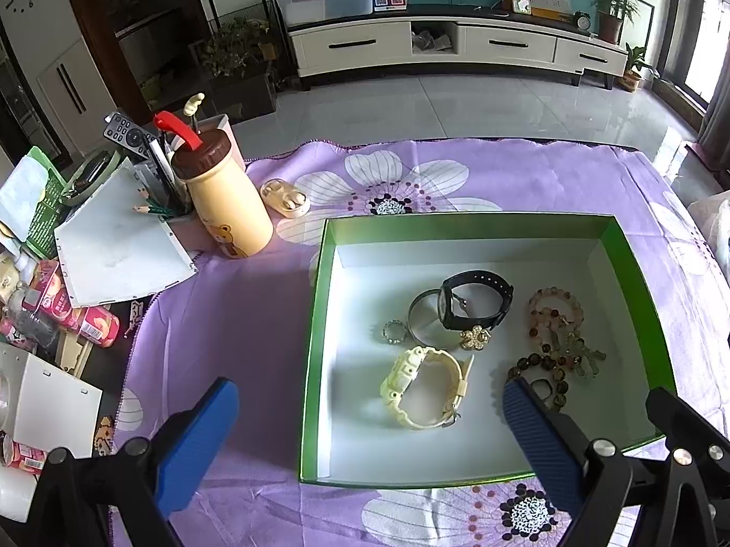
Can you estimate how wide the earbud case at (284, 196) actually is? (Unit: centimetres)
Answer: approximately 4.1 cm
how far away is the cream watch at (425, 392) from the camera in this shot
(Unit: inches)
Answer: approximately 9.9 in
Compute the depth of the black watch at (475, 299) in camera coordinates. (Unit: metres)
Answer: approximately 0.292 m
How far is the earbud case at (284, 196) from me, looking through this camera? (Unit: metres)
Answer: approximately 0.376 m
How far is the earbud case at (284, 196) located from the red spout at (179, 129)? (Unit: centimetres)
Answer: approximately 15.9 cm
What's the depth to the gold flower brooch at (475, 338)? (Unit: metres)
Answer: approximately 0.257 m
